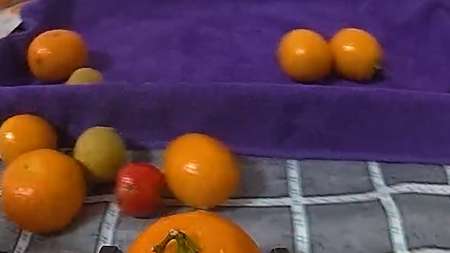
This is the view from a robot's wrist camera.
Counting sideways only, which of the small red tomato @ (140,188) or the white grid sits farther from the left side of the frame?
the white grid

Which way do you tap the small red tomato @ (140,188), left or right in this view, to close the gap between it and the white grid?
right

